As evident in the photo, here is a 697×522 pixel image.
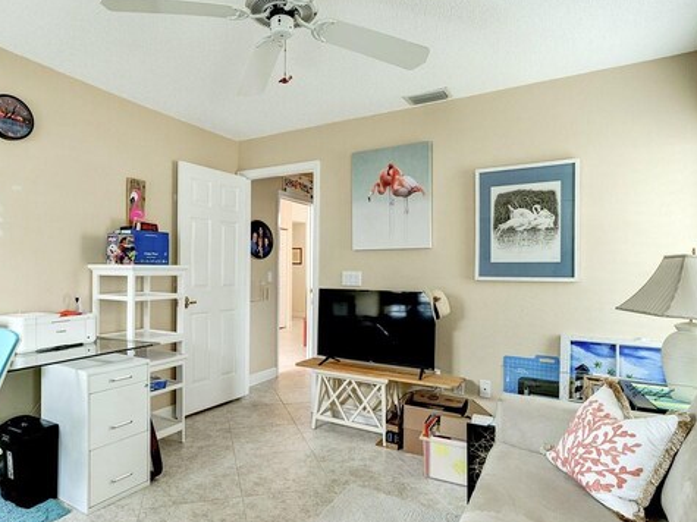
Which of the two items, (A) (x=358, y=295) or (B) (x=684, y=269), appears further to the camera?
(A) (x=358, y=295)

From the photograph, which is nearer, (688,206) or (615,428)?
(615,428)

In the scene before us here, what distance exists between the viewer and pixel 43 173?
2.63m

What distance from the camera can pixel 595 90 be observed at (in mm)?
2989

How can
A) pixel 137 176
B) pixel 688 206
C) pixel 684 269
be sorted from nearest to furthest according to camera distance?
pixel 684 269
pixel 688 206
pixel 137 176

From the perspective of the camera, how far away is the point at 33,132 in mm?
2582

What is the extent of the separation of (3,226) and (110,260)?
64 cm

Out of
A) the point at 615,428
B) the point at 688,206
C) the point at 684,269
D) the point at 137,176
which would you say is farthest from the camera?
the point at 137,176

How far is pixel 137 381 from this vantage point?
7.80ft

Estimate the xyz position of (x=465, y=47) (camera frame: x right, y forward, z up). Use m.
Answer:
(0.65, 2.60, 1.21)

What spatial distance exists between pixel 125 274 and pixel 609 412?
9.09 feet

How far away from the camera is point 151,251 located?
3012mm

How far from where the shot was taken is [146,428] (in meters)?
2.39

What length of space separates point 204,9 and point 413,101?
2.05m

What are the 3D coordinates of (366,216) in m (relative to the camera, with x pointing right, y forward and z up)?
(0.13, 3.66, 0.37)

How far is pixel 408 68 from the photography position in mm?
2105

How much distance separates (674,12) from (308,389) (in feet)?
12.7

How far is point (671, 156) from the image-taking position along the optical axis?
2.80 m

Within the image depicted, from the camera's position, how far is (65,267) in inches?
108

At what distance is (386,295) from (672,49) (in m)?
2.20

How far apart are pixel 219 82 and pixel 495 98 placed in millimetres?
1939

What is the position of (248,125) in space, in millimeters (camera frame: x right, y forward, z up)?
(-904, 3864, 1209)

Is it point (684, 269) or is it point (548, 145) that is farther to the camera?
point (548, 145)
